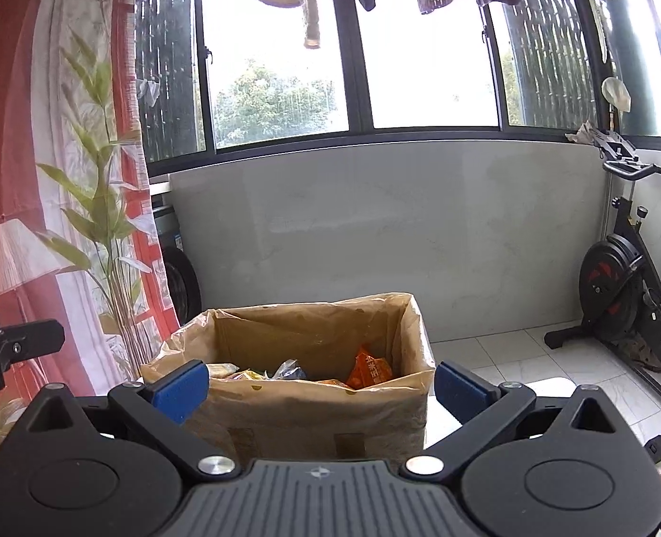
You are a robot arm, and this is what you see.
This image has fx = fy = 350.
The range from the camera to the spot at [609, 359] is 4.1 feet.
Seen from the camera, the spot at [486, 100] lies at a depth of 5.0 feet.
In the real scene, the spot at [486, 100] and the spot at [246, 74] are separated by 3.9 feet, point to point.
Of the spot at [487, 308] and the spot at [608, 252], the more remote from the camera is the spot at [487, 308].
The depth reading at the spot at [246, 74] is 5.0 feet.
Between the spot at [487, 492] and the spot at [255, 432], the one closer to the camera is the spot at [487, 492].
